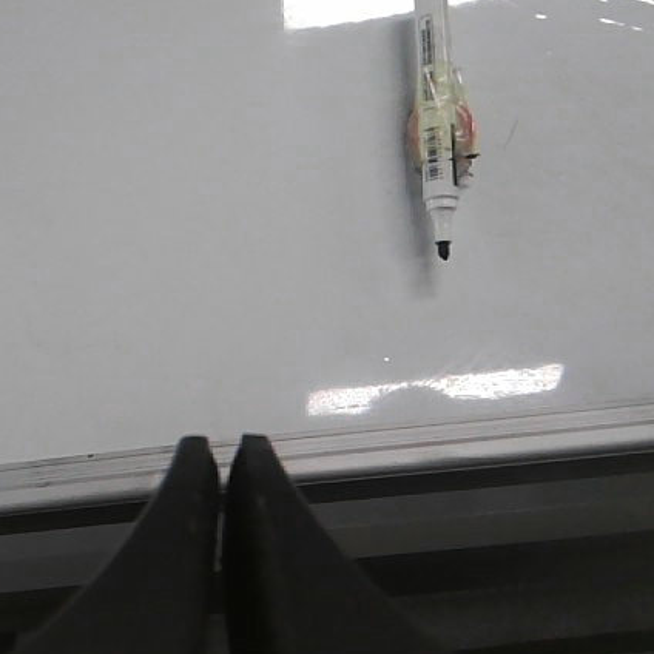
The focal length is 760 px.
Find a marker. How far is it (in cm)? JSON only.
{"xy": [446, 128], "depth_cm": 32.8}
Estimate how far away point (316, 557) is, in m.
0.080
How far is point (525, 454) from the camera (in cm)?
32.1
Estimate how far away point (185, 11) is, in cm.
37.5
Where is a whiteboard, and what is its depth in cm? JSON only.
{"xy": [73, 193], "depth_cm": 35.6}
